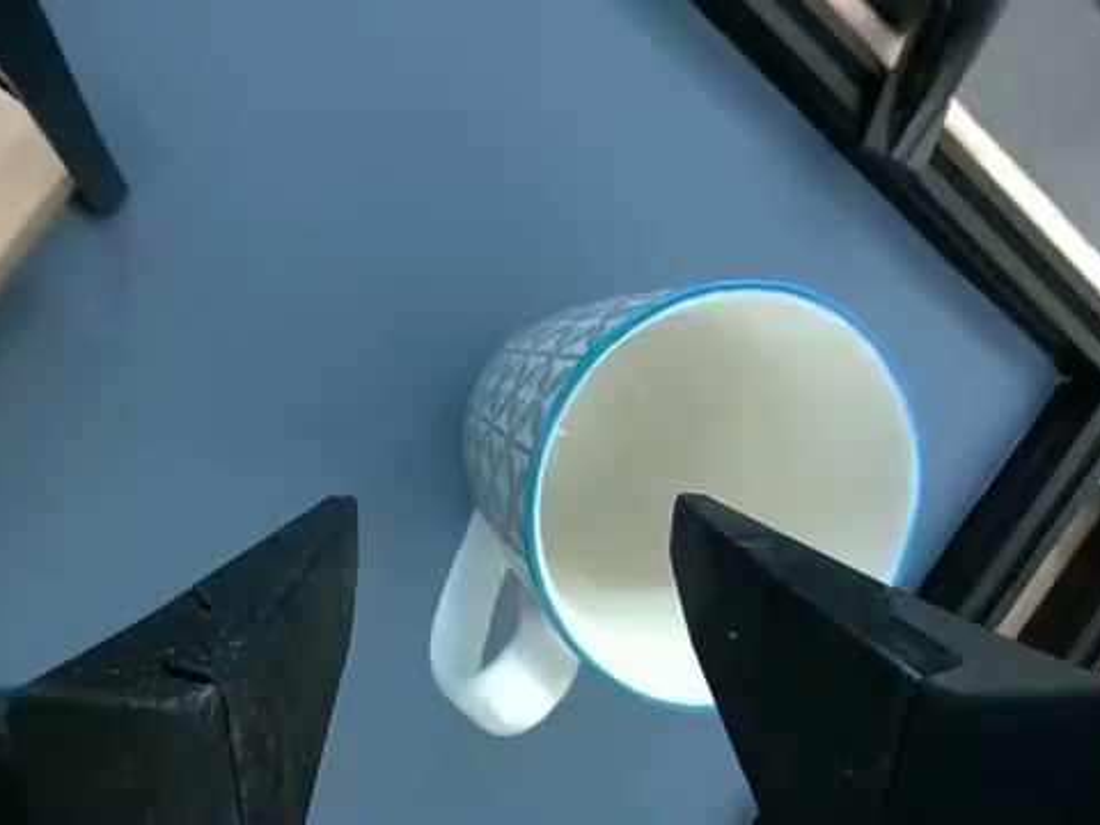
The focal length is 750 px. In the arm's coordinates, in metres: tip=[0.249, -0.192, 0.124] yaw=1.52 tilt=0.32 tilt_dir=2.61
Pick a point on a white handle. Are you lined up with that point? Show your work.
White handle: pixel (505, 690)
Where the gripper would land: (433, 429)
Gap right in the picture ≈ 0.005 m
Gap up in the picture ≈ -0.047 m
Picture right, in the arm's axes = (cos(yaw), sin(yaw)) = (cos(1.52), sin(1.52)) = (0.051, 0.999)
Picture up, in the arm's axes = (-sin(yaw), cos(yaw)) = (-0.999, 0.051)
Move = gap right × picture right + gap up × picture up = 0.005 × (0.051, 0.999) + (-0.047) × (-0.999, 0.051) = (0.047, 0.003) m
New position = tip + move = (0.249, -0.192) + (0.047, 0.003) = (0.296, -0.189) m
Length of the move = √(0.047² + 0.003²) = 0.047 m
Lined up (within 0.02 m)? 0.047 ≥ 0.02, so no
